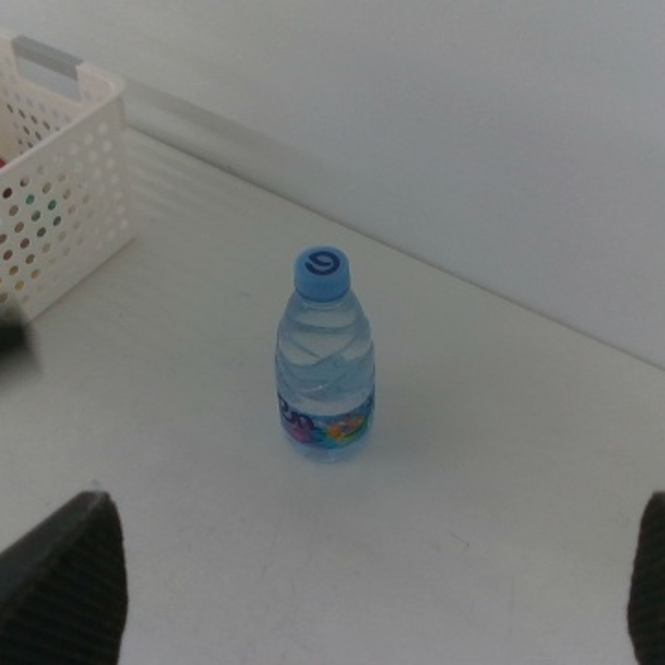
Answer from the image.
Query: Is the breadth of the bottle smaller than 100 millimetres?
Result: yes
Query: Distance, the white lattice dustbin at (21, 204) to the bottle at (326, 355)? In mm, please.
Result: 252 millimetres
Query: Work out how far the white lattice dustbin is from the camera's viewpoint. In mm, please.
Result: 585 millimetres
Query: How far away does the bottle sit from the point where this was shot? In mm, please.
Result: 497 millimetres
